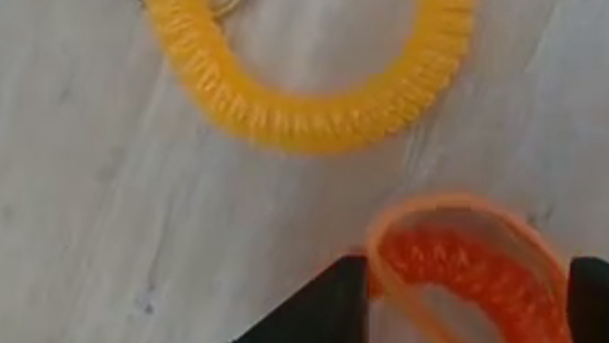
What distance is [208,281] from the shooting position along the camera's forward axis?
12.5 centimetres

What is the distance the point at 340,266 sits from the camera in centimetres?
10.2

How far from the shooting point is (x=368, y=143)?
0.12m

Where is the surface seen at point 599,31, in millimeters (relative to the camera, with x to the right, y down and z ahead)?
(50, -24, 112)

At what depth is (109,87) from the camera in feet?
0.41

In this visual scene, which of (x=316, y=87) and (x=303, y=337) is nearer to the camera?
(x=303, y=337)

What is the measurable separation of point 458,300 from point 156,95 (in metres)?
0.06

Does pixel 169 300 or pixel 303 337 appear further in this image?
pixel 169 300

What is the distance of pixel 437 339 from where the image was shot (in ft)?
0.38

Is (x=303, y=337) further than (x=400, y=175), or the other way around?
(x=400, y=175)

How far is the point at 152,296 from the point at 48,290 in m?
0.02

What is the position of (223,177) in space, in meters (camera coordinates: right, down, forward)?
(-0.013, 0.001, 0.123)

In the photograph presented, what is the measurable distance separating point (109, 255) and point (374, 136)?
5.0 cm

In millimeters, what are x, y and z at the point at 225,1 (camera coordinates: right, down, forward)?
(-13, -28, 118)

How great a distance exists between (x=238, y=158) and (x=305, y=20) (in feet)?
0.09

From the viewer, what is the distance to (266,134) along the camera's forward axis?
11.5 cm

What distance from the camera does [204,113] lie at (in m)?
0.12

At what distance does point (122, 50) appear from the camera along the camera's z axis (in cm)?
12.3

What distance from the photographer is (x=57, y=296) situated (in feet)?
0.42

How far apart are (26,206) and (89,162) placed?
14 mm

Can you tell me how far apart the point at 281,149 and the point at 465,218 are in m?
0.03
